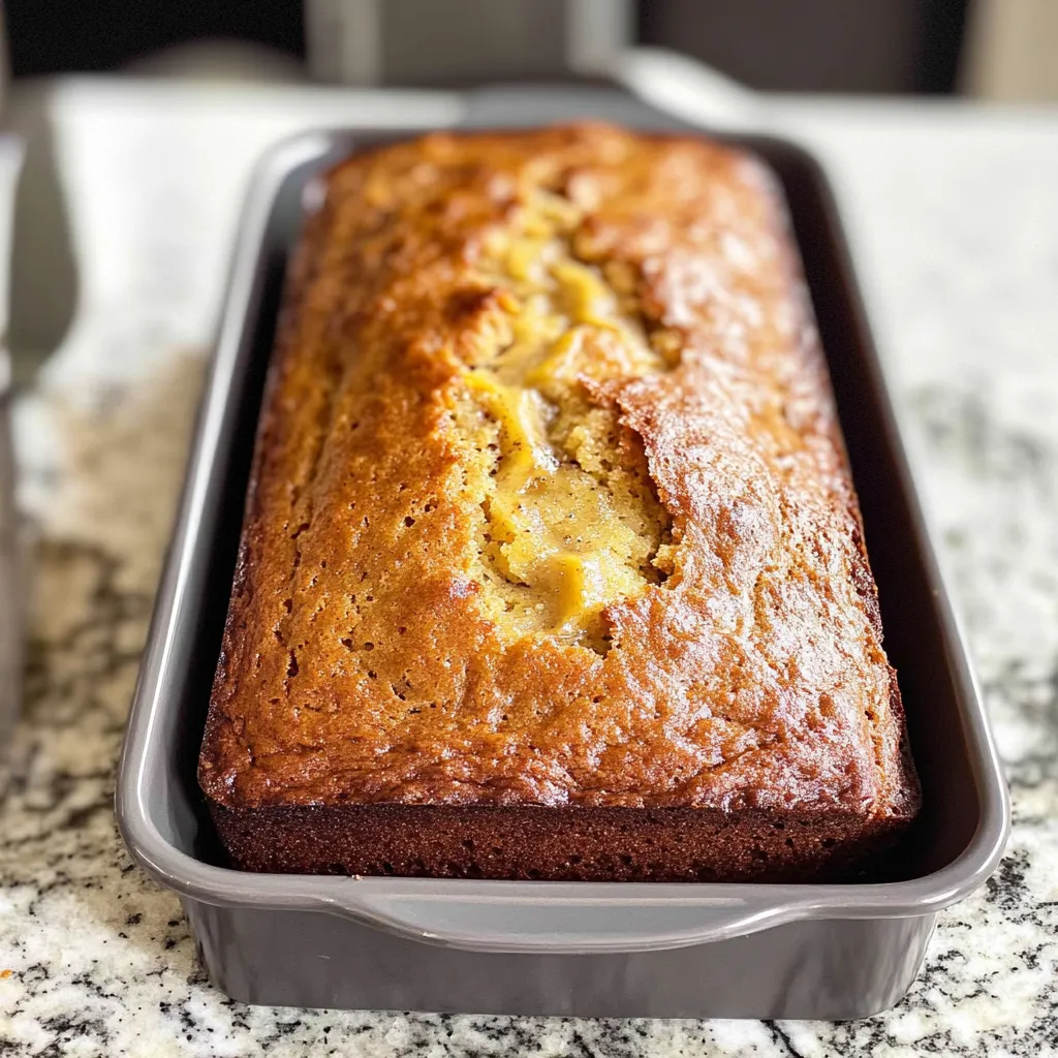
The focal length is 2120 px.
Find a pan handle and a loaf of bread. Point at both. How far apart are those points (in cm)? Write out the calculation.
Pan handle: at (568, 918), depth ≈ 33.0 cm
Loaf of bread: at (554, 537), depth ≈ 38.0 cm
Difference across the image ≈ 5.9 cm
Depth difference = 38.0 - 33.0 = 5.0 cm
Straight-line distance = √(difference across the image² + depth difference²) = √(5.9² + 5.0²) = 7.7 cm
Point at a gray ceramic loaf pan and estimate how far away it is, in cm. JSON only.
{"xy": [556, 916], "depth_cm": 33.0}
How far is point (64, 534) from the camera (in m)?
0.468
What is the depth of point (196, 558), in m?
0.390
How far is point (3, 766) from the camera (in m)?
0.412
